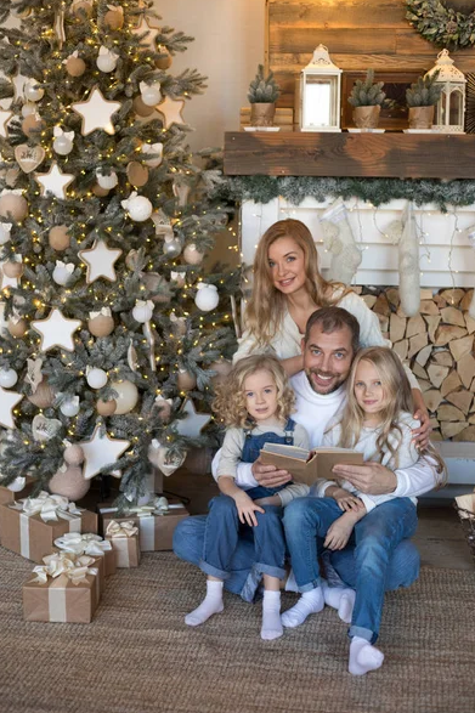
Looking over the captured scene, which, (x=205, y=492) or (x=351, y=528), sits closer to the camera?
(x=351, y=528)

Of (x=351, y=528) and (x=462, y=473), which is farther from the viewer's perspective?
(x=462, y=473)

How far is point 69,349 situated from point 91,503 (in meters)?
0.81

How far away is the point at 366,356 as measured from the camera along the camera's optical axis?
2675 mm

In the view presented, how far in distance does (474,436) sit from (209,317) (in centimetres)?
125

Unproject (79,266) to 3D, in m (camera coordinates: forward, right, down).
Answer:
(3.13, -0.55, -0.31)

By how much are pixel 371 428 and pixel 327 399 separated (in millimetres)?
188

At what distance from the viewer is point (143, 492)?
3.19 meters

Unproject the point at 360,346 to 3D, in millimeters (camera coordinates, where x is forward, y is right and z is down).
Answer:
(2907, 394, -31)

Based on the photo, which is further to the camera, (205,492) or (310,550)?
(205,492)

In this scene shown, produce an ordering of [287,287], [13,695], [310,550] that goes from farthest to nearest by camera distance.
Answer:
[287,287] > [310,550] > [13,695]

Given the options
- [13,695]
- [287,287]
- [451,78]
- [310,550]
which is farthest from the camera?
[451,78]

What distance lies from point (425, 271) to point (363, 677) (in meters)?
1.83

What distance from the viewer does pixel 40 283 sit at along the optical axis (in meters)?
3.10

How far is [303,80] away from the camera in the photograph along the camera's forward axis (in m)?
3.58

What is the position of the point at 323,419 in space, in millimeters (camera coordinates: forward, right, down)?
(2811, 268, 196)

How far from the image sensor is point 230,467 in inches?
109

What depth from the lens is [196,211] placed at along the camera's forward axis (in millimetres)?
3404

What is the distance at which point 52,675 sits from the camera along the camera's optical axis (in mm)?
2259

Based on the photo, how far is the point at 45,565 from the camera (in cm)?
271

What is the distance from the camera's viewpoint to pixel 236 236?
434 cm

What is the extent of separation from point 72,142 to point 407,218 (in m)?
1.30

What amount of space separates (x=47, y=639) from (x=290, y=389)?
1008 millimetres
